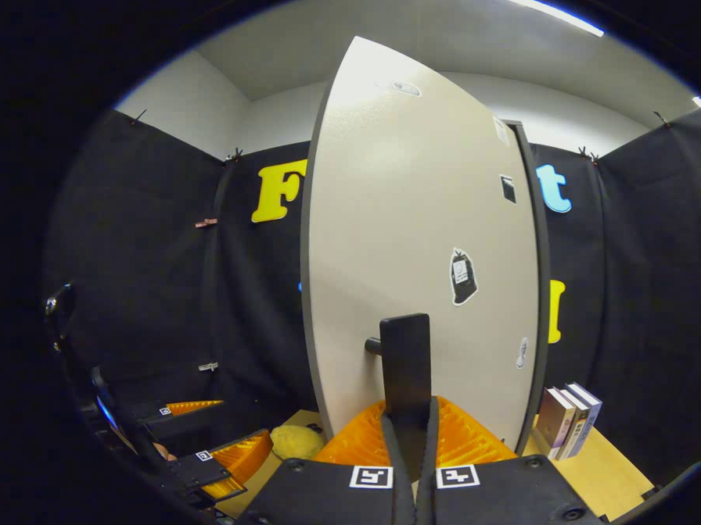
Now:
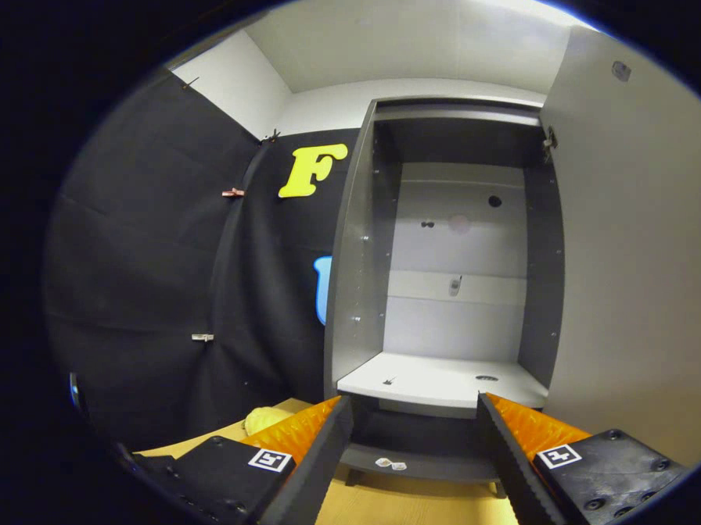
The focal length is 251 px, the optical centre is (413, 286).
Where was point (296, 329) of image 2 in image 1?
[291, 348]
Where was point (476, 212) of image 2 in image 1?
hidden
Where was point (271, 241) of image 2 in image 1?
[253, 268]
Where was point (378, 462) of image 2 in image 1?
hidden
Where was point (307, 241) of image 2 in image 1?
[288, 264]
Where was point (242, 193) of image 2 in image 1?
[215, 221]
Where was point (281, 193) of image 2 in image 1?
[254, 218]
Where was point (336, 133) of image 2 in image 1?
[300, 147]
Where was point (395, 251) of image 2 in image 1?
hidden
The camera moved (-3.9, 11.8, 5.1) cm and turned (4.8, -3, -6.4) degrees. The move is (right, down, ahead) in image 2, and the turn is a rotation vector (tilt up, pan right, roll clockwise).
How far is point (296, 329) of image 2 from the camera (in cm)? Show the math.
Same point in image 1: (291, 348)
Lens distortion: too large to triangulate
Estimated depth ≈ 80.2 cm
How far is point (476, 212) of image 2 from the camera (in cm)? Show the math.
Same point in image 1: hidden, so can't triangulate
Estimated depth ≈ 62.7 cm
